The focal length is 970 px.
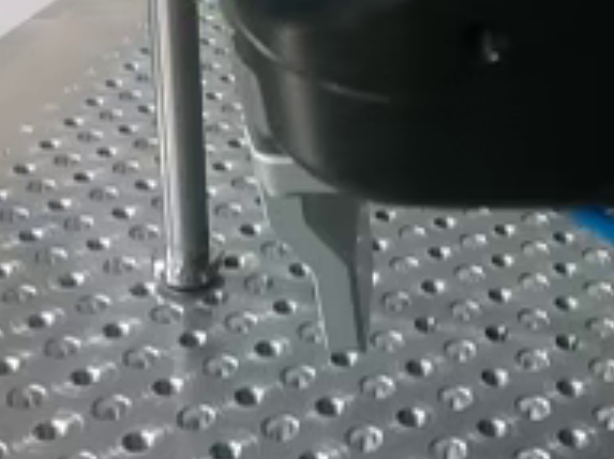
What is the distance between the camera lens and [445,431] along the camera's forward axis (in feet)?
0.762

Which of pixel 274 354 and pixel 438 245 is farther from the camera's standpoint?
pixel 438 245

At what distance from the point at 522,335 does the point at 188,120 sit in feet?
0.350

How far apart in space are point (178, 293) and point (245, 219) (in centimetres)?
4.6

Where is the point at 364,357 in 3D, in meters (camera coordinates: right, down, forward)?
(0.015, 0.034, 0.257)

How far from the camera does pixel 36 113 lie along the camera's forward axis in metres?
0.385

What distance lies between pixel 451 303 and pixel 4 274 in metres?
0.127

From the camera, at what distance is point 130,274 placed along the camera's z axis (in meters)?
0.291

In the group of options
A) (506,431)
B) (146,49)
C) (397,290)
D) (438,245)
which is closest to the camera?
(506,431)

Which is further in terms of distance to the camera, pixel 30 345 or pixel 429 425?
pixel 30 345

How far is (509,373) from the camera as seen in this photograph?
9.94 inches

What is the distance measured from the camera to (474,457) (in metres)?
0.225

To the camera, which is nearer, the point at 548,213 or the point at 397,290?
the point at 397,290

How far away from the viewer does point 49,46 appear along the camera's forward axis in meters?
0.446

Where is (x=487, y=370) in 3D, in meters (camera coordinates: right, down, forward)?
(0.047, 0.037, 0.254)

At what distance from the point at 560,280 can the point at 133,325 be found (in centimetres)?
12.6

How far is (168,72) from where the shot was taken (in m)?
0.257

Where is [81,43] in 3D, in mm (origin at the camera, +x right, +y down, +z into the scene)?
(-96, -81, 453)

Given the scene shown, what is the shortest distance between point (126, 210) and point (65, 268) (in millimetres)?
38

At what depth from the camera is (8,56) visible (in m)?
0.433

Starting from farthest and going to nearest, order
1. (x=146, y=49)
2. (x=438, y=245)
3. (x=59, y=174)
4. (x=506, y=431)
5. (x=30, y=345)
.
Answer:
(x=146, y=49)
(x=59, y=174)
(x=438, y=245)
(x=30, y=345)
(x=506, y=431)

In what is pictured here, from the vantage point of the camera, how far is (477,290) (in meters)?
0.287
